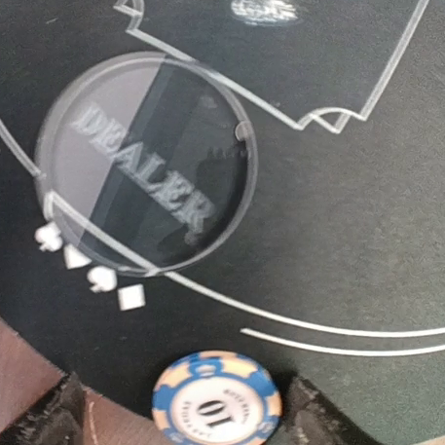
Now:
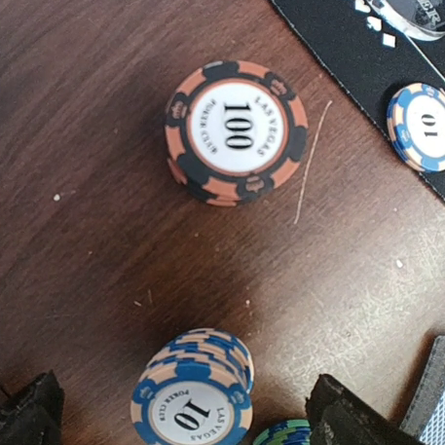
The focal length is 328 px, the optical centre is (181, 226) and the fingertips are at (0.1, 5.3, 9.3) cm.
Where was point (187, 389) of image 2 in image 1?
out of view
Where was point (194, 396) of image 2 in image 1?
out of view
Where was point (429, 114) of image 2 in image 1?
[212, 400]
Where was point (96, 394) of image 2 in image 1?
out of view
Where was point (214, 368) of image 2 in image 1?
out of view
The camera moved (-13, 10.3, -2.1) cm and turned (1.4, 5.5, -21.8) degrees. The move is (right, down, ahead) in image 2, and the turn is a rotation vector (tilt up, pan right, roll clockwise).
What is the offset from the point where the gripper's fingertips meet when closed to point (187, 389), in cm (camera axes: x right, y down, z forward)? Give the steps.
Same point in image 1: out of view, so can't triangulate
Depth by eye: about 9.3 cm
Right of the camera: about 0.2 cm
Down from the camera: about 5.0 cm
Offset = (right, down, depth) - fingertips = (0.2, 5.0, 9.3) - (0.1, 5.3, 9.3) = (0.1, -0.3, 0.0) cm
Between the fingers? yes
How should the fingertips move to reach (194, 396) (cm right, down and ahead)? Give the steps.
Same point in image 1: out of view, so can't triangulate
Depth by eye: about 9.3 cm
Right of the camera: about 0.4 cm
Down from the camera: about 5.3 cm
Offset = (right, down, depth) - fingertips = (0.4, 5.3, 9.3) - (0.1, 5.3, 9.3) = (0.3, 0.0, 0.0) cm
Between the fingers? yes
